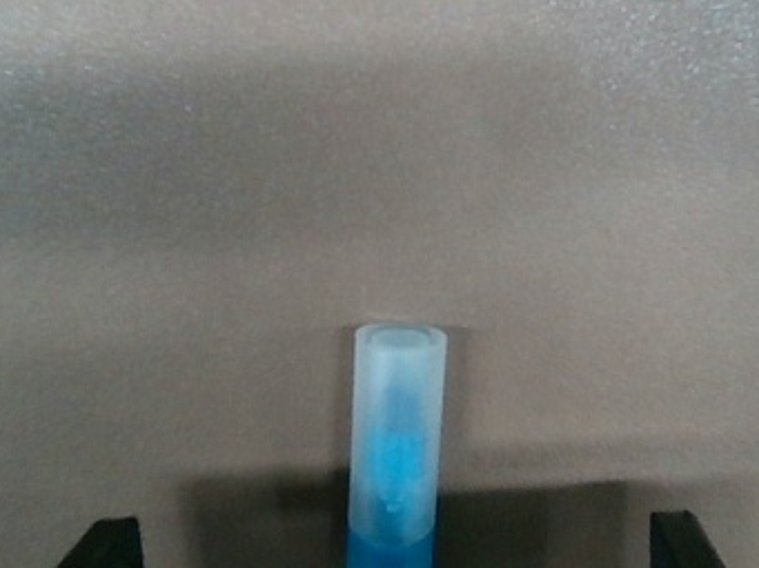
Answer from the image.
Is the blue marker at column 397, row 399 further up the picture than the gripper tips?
yes
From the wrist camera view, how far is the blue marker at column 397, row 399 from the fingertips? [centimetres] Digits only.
3.6
